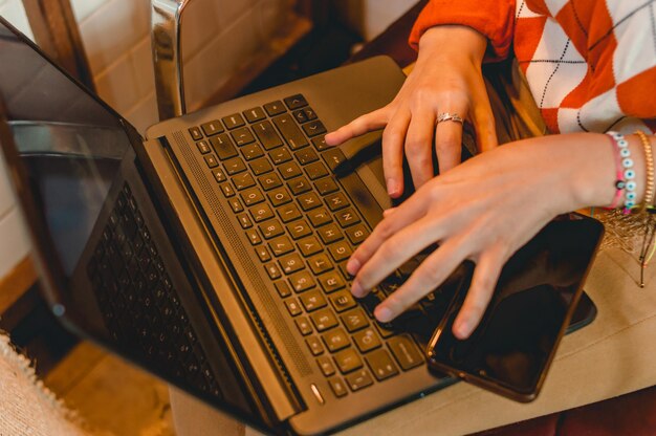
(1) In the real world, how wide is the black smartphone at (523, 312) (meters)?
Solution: Roughly 0.082 meters
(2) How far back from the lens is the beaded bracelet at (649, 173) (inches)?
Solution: Roughly 32.5 inches
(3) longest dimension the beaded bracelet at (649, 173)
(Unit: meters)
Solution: Roughly 0.063 meters
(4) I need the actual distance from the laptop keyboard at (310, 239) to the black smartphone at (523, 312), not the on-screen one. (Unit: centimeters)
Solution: Roughly 17.9 centimeters
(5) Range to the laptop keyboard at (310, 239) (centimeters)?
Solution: Roughly 85.0 centimeters
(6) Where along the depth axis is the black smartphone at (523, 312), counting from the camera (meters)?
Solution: Roughly 0.794 meters
